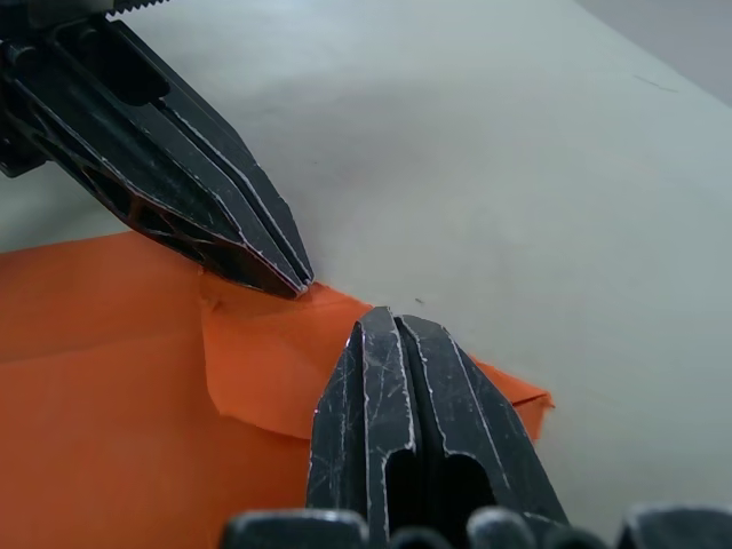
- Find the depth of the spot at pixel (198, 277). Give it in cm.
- 11.6 centimeters
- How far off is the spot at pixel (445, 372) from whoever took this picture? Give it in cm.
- 7.1 centimeters
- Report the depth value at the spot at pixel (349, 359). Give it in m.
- 0.077 meters
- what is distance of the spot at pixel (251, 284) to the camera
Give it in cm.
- 11.1 centimeters
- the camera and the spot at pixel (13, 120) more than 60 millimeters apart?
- yes
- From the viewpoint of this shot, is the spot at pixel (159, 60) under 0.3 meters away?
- yes
